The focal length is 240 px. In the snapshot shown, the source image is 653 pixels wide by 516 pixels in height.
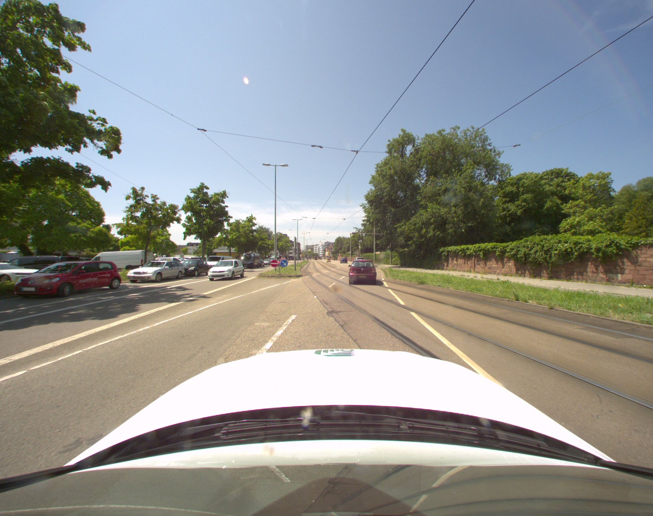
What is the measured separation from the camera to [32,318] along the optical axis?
6.52 metres

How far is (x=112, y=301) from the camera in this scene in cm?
880

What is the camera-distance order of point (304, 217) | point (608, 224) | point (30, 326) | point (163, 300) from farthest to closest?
1. point (608, 224)
2. point (304, 217)
3. point (163, 300)
4. point (30, 326)

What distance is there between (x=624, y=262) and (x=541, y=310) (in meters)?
8.70

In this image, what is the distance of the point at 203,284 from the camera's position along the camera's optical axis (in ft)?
46.8

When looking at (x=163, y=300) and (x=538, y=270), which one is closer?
(x=163, y=300)

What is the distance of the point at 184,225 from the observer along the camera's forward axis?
3040cm

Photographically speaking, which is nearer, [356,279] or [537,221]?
[356,279]

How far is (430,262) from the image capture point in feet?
94.9

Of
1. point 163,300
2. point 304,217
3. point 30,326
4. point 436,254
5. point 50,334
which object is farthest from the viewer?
point 436,254

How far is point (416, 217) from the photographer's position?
29.3 metres

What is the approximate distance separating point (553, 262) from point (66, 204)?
52841mm

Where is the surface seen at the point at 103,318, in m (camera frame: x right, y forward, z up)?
(-5.75, 6.17, -1.53)

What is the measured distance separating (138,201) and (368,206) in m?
27.2

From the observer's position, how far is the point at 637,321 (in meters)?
5.36

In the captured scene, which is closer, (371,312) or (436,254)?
(371,312)

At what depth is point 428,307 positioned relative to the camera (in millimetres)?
7375

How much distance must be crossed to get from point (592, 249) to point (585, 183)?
52.5 m

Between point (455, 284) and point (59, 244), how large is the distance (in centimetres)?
4498

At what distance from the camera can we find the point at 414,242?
28430mm

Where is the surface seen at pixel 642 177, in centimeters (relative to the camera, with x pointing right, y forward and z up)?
(7525, 5898, 1891)

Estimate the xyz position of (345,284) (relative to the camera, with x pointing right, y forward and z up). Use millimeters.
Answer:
(848, 14020, -1584)

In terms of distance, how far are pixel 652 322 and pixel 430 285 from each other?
7.34 meters
